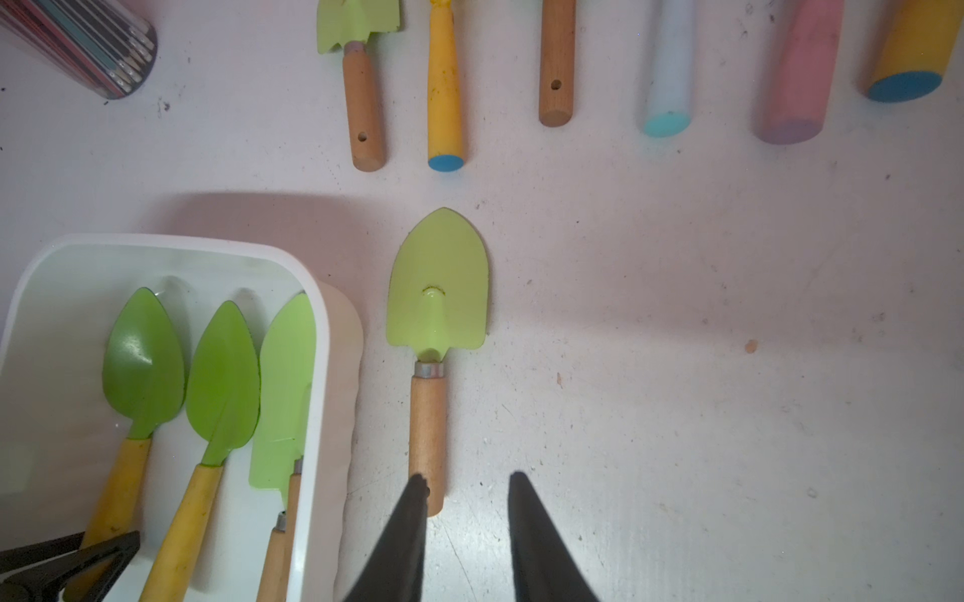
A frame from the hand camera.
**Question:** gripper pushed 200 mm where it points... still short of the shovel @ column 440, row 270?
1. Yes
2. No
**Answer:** 2.

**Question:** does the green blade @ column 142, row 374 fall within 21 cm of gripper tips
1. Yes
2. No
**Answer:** 2.

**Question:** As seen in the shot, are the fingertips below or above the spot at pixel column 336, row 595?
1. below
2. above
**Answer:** 2.

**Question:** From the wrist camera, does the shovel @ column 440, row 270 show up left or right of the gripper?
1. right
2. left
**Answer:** 2.

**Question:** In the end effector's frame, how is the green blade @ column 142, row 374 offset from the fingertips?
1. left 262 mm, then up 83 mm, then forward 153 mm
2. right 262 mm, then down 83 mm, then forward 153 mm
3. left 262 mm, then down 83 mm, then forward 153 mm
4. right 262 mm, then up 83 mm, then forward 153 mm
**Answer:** 3.

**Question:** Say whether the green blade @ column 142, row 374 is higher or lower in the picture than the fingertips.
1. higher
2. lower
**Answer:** 1.

